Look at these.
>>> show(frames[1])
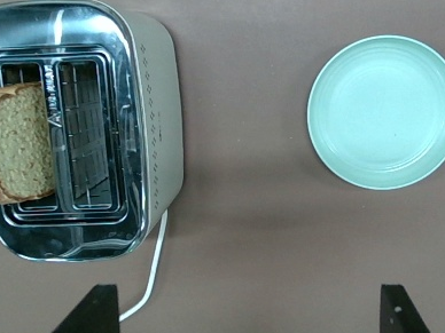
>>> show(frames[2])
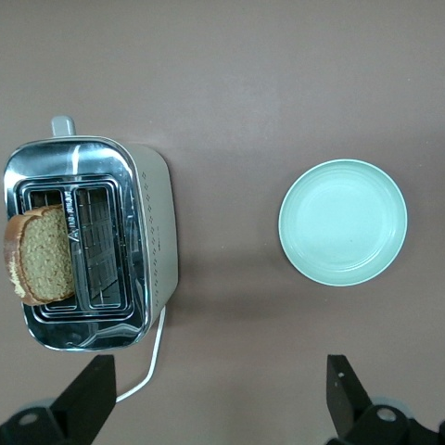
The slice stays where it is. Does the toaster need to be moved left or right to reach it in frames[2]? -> left
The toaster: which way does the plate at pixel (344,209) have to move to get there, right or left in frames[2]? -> left
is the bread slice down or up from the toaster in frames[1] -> down
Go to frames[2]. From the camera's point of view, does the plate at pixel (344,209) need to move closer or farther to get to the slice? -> closer
